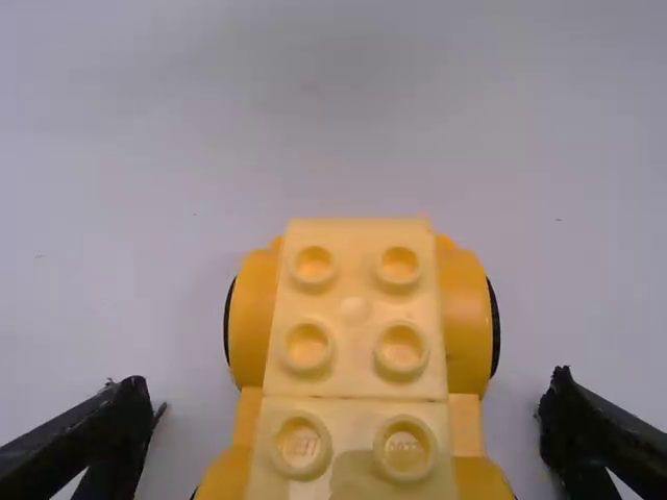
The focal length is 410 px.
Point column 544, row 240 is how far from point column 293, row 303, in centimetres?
9.0 centimetres
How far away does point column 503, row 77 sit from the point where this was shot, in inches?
6.9 inches
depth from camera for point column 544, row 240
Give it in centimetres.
12.9 centimetres
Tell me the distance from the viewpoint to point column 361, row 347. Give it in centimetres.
7.4 centimetres
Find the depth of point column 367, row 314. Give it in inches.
3.0 inches
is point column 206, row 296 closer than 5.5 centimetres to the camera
Nope
